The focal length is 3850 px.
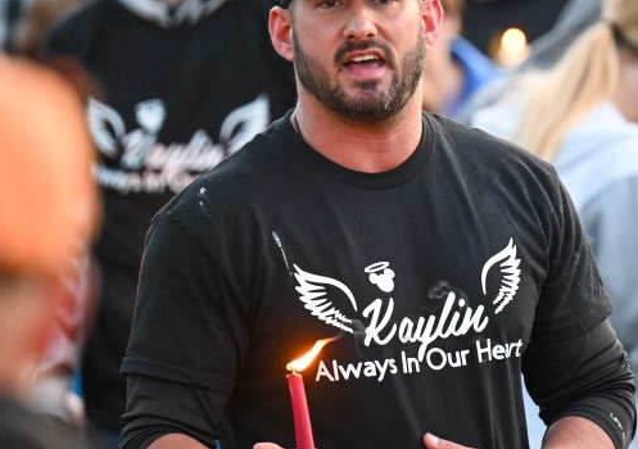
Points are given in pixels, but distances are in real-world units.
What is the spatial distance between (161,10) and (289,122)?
4423 mm

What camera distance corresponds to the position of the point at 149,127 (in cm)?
1173

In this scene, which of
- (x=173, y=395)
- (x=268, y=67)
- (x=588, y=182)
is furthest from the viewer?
(x=268, y=67)

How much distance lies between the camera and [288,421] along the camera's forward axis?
720cm

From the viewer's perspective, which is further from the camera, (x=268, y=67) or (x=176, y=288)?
(x=268, y=67)

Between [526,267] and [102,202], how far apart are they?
15.3ft

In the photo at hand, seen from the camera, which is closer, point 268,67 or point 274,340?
point 274,340

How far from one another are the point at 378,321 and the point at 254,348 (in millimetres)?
254

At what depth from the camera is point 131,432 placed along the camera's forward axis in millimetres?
7253

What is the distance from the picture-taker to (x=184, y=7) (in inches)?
471

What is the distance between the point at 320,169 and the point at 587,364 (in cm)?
72

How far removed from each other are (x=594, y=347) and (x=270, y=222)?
0.83 meters

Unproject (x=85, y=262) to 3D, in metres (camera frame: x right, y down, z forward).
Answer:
(-0.70, 0.11, 11.64)

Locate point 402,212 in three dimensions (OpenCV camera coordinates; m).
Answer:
(0.16, -0.02, 7.36)

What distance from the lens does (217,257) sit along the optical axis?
23.6ft

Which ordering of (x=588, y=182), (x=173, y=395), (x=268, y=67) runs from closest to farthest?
(x=173, y=395) < (x=588, y=182) < (x=268, y=67)

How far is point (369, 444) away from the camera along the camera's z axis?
7.10m

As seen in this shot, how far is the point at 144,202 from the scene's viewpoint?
1180 cm

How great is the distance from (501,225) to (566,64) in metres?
2.86

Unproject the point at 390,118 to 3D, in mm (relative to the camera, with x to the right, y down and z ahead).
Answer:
(138, -204, 7413)

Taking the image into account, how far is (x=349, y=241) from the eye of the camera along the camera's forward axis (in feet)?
23.8

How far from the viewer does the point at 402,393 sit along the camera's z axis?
714 centimetres
